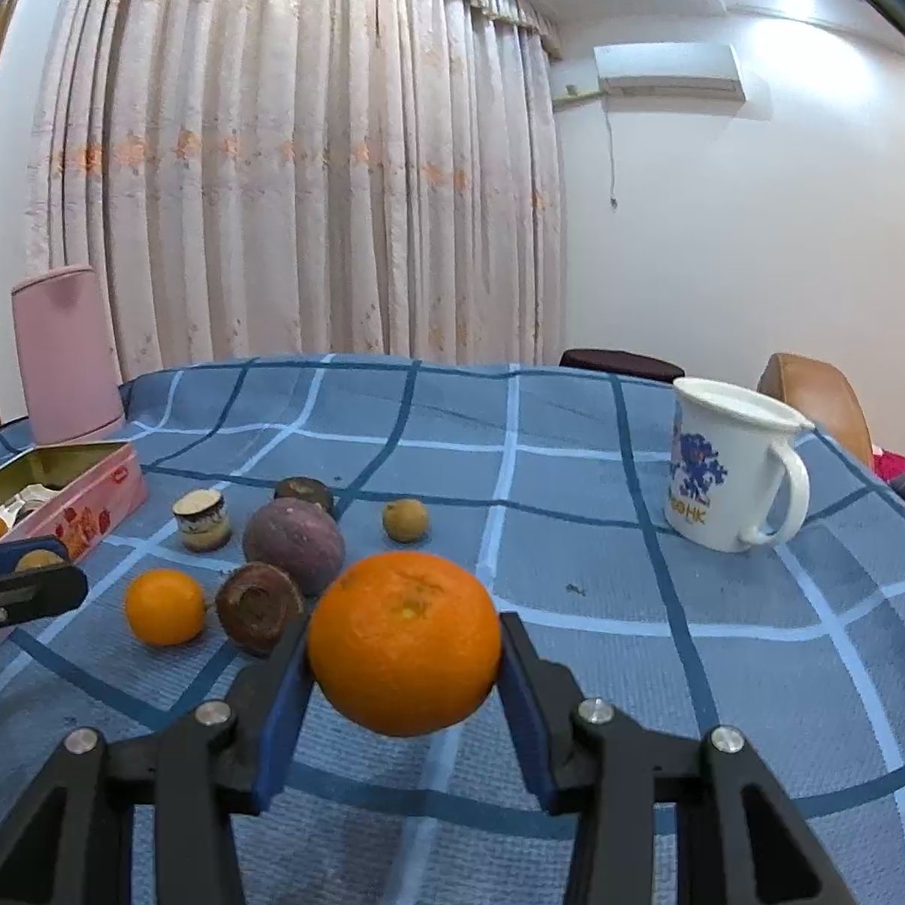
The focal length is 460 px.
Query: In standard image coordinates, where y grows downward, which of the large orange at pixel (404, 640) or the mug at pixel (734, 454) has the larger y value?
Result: The large orange.
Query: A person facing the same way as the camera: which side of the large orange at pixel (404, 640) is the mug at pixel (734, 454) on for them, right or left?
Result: Right.
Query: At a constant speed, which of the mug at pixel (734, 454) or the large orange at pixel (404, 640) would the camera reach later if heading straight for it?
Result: The mug.
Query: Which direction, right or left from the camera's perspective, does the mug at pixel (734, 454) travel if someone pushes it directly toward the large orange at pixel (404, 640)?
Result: Left.
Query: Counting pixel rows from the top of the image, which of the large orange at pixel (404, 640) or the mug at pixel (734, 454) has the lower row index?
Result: The mug.
